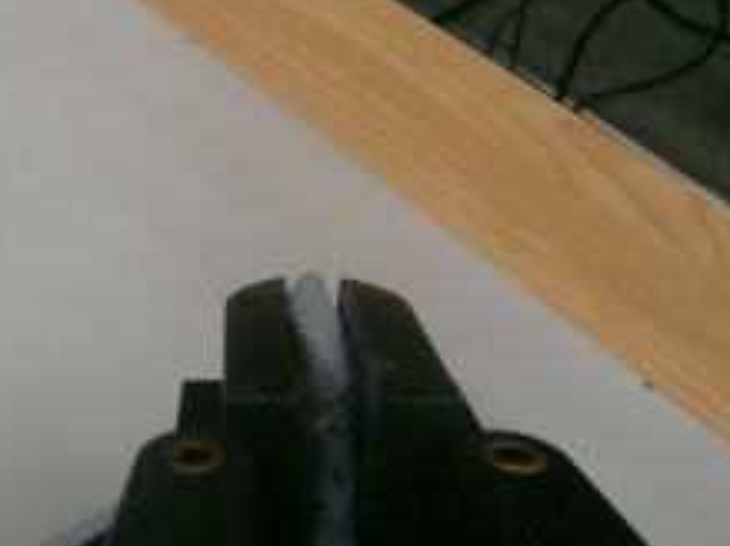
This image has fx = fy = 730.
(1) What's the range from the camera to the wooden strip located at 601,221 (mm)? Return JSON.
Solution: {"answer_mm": 286}
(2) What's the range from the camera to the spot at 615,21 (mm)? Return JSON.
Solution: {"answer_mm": 1344}
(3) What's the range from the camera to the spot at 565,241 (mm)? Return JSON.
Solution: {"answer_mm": 279}
